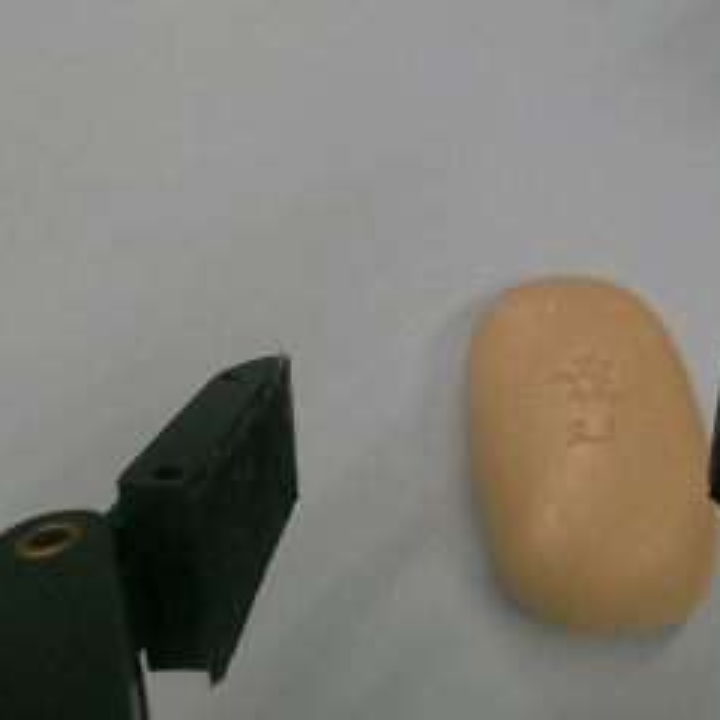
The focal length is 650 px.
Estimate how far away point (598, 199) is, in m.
0.217
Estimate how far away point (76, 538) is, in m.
0.067
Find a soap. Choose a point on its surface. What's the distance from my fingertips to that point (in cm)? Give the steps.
Where the fingertips would meet: pixel (490, 403), depth ≈ 11.4 cm
Soap: pixel (586, 448), depth ≈ 14.9 cm
Ahead = object depth - fingertip depth = 14.9 - 11.4 = 3.5 cm
Right of the fingertips ≈ 2.5 cm
Down from the fingertips ≈ 1.3 cm
Distance = √(ahead² + right² + down²) = √(3.5² + 2.5² + 1.3²) = 4.5 cm
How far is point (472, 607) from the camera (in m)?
0.154
